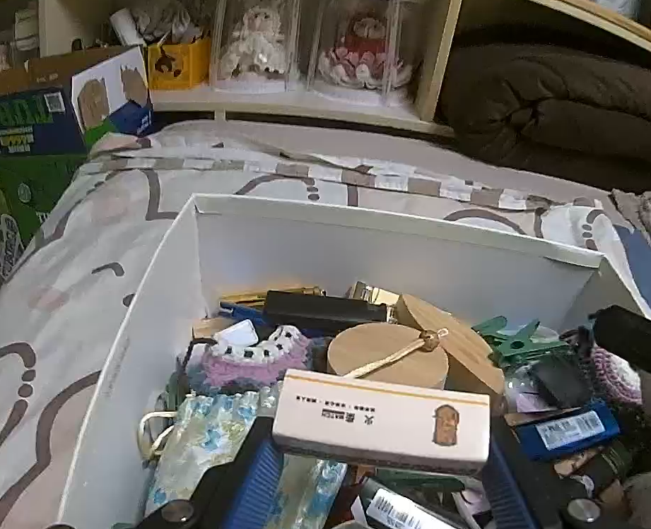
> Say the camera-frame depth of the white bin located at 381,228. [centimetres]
28.2 cm
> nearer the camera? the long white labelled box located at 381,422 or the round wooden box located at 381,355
the long white labelled box
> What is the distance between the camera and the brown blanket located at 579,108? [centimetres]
53.4 cm
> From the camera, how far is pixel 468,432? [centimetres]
9.8 cm
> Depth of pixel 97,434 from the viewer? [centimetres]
14.7 cm
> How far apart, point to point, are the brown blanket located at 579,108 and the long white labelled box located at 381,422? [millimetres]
624 mm
